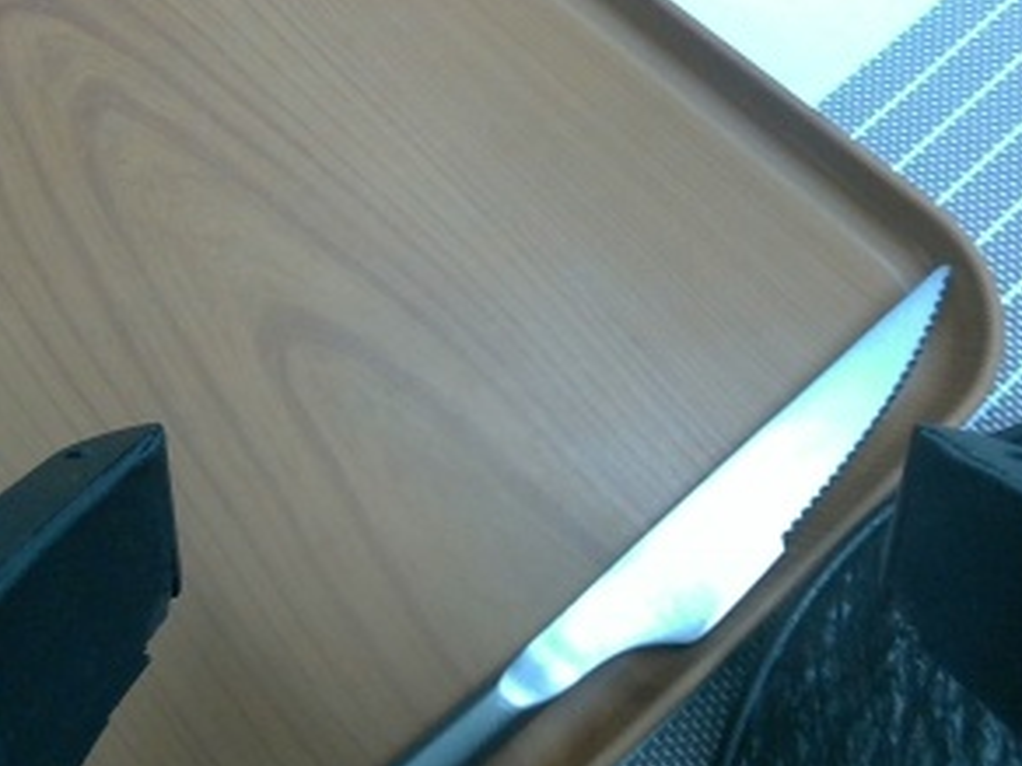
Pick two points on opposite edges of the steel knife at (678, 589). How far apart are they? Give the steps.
True span ≈ 2.2 cm
Opposite edges: (634, 542), (713, 627)
Apparent span = √((713 - 634)² + (627 - 542)²) = 116 px
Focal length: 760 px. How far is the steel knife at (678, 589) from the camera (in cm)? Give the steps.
Depth = focal length · true span / apparent span = 760 · 2.2 / 116 = 14.4 cm
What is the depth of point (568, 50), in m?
0.20
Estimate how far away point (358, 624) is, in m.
0.15
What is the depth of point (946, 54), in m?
0.19
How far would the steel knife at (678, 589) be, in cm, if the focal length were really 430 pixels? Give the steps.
Depth = focal length · true span / apparent span = 430 · 2.2 / 116 = 8.2 cm
